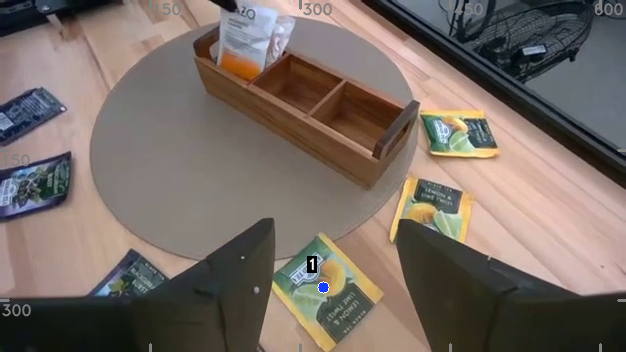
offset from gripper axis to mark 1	0.0 centimeters left and 12.3 centimeters down.
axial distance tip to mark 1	12.2 centimeters.
